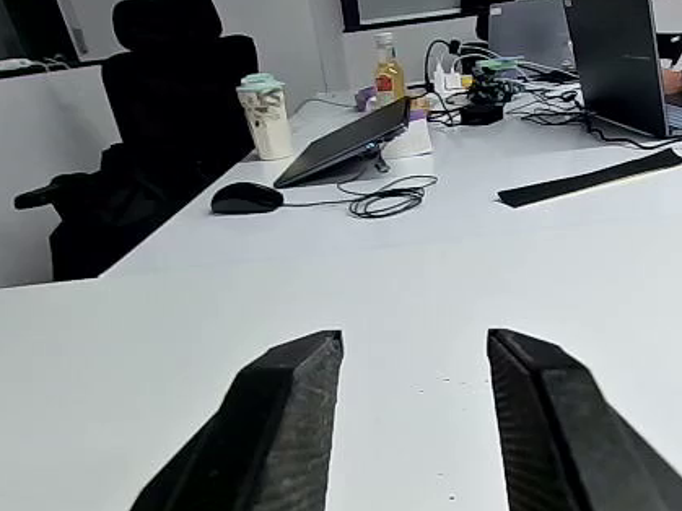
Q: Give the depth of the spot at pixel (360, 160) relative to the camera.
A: About 89.5 centimetres
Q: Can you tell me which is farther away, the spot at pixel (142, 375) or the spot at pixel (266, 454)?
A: The spot at pixel (142, 375)
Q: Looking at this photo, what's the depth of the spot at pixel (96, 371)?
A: About 40.1 centimetres
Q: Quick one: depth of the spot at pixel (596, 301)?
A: About 37.7 centimetres
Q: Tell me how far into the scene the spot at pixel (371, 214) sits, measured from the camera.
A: About 64.5 centimetres
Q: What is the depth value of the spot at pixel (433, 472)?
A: About 25.1 centimetres
